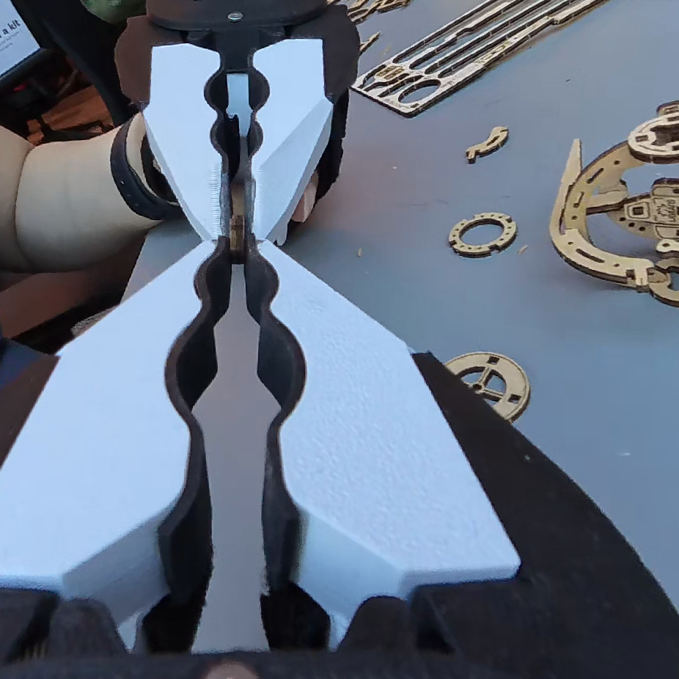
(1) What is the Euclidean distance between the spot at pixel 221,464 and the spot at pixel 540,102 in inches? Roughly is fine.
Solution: 9 inches.
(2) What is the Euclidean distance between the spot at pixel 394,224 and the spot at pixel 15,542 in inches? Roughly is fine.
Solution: 9 inches.
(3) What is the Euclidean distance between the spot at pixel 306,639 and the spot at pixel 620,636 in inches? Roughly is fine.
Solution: 4 inches.
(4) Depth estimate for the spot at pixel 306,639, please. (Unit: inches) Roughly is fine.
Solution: 6 inches.
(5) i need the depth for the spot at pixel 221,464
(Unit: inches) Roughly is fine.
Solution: 8 inches.
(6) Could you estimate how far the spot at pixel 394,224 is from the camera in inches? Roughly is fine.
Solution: 11 inches.
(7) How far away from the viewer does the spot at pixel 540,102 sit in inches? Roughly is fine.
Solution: 12 inches.
